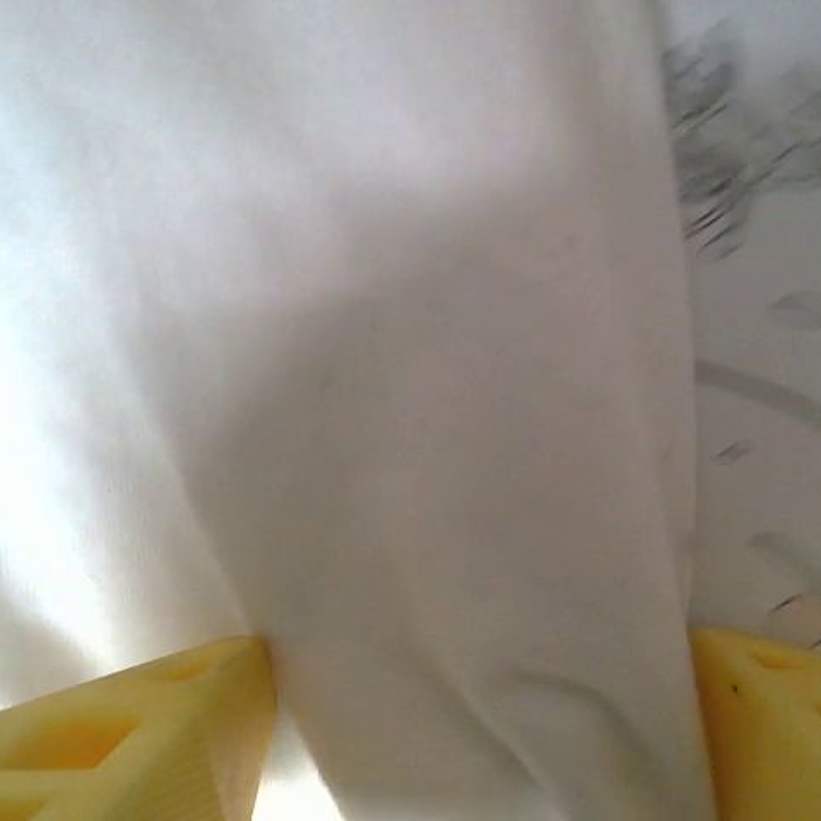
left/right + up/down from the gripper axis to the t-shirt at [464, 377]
0.2 centimeters to the left, 3.8 centimeters up

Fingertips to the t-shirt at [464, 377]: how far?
4.0 centimeters

